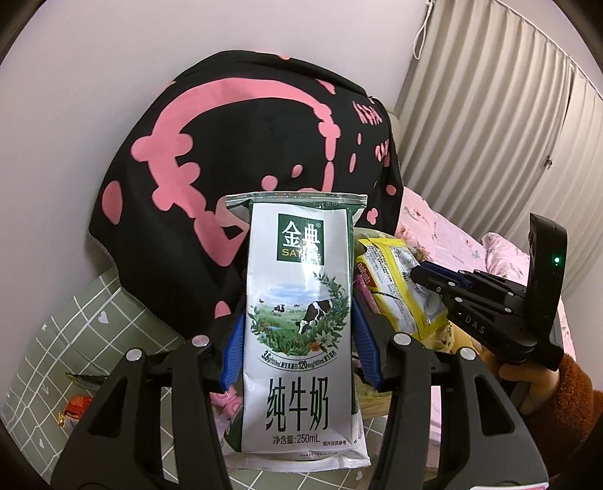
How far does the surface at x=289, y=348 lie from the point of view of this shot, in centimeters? 9.7 centimeters
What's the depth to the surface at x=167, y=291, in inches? 7.8 inches
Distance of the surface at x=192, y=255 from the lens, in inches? 9.0 inches
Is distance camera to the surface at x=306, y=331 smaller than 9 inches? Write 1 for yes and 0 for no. 1
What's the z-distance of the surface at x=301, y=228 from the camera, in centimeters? 12.5 centimeters
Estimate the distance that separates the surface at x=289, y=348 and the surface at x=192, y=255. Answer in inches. 6.9 inches
